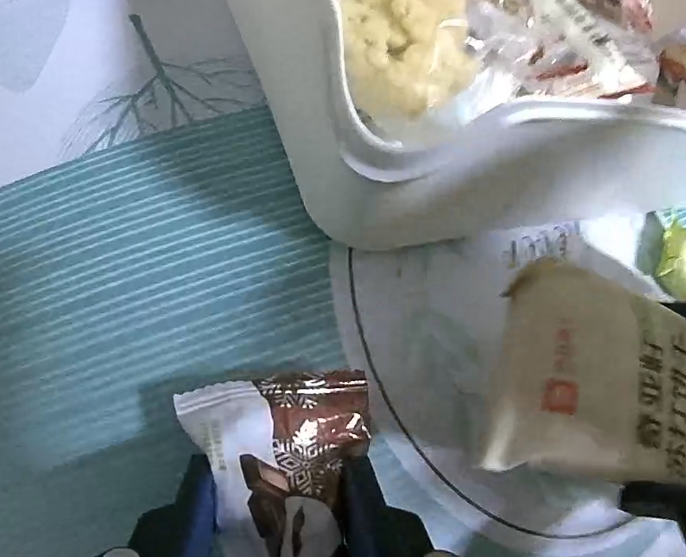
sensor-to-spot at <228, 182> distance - 168 mm
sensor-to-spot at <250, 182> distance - 170 mm
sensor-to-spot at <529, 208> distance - 159 mm
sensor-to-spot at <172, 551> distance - 76 mm
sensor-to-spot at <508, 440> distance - 114 mm
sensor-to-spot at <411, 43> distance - 138 mm
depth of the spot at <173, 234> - 156 mm
